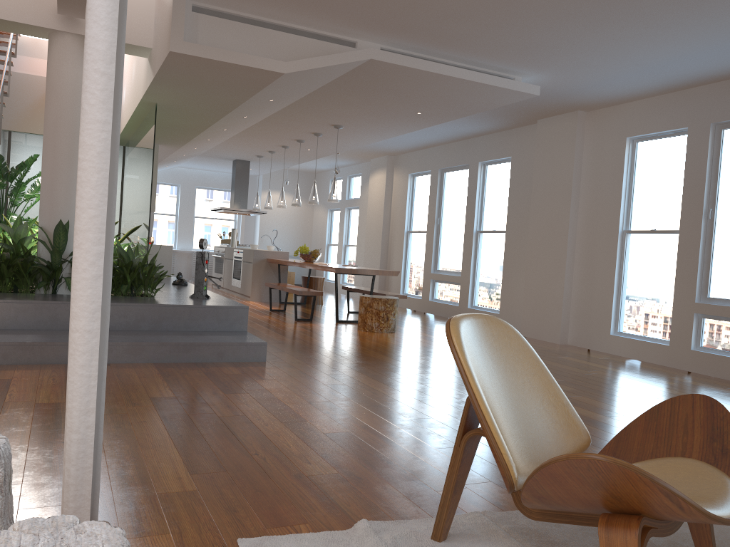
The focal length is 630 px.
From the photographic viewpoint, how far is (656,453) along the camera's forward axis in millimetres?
1870

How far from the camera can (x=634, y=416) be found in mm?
3955

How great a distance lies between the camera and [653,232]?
6.47m

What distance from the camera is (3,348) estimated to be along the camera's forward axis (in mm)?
4163

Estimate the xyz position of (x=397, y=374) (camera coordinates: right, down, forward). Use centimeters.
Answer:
(25, 77, 480)

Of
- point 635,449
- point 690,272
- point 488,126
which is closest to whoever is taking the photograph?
point 635,449

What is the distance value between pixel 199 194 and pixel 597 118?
9868 mm

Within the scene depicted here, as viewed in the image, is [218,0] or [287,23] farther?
[287,23]

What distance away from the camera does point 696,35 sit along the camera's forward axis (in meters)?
4.74

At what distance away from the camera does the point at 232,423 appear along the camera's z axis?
10.4 feet

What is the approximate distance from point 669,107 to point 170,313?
5.16m

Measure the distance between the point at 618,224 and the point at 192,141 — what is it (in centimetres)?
566

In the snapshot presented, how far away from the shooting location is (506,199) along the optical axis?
874 centimetres

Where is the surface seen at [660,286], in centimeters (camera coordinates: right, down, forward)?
(298, 13, 638)

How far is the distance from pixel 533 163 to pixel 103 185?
7.04 meters

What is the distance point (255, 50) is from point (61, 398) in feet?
9.83

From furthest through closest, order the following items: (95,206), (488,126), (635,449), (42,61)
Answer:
(42,61) > (488,126) > (635,449) > (95,206)

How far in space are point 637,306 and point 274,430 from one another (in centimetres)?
484

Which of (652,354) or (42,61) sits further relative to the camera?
(42,61)

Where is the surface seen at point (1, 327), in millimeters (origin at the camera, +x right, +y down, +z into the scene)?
(-2690, 403, 4672)

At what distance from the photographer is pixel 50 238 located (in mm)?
5356

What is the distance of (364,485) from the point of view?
2459 mm

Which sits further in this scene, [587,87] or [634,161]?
[634,161]
